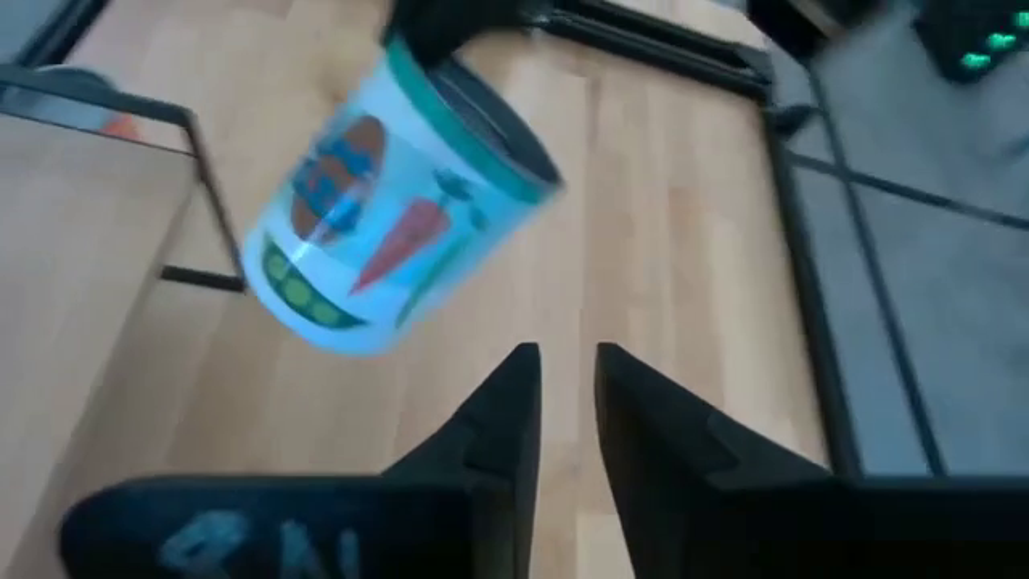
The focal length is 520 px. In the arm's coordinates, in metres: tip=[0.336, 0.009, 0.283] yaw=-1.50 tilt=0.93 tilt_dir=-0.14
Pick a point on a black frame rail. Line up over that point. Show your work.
Black frame rail: at (222, 283)
Spot straight below the gripper: (411, 526)
Error right in the picture ≈ -0.158 m
Error up in the picture ≈ 0.160 m
Picture right, in the arm's axes = (cos(yaw), sin(yaw)) = (cos(-1.50), sin(-1.50)) = (0.071, -0.997)
Picture up, in the arm's axes = (-sin(yaw), cos(yaw)) = (0.997, 0.071)
Move = error right · picture right + error up · picture up = -0.158 · (0.071, -0.997) + 0.160 · (0.997, 0.071) = (0.148, 0.169) m
Goal = tip + move = (0.336, 0.009) + (0.148, 0.169) = (0.484, 0.178) m
Length of the move = √(0.148² + 0.169²) = 0.225 m
Lined up already (within 0.02 m)? 0.225 ≥ 0.02, so no
